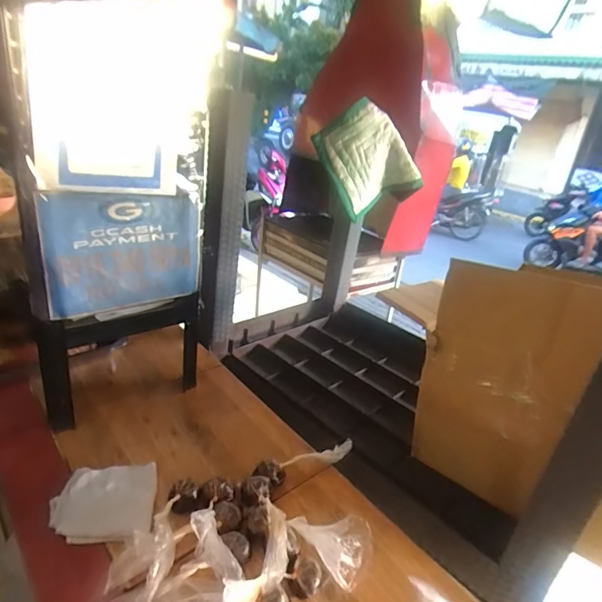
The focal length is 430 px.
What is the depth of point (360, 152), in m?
1.33
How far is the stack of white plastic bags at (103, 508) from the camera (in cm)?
71.1
